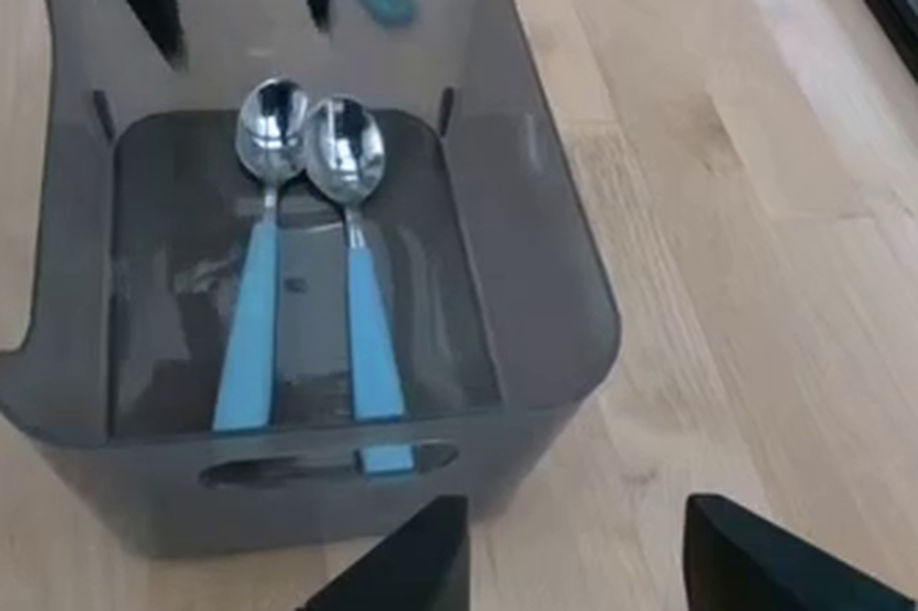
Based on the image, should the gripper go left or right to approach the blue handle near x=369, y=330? left
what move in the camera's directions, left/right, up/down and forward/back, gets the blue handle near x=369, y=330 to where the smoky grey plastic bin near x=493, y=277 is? right by 4 cm, up by 2 cm, forward by 1 cm
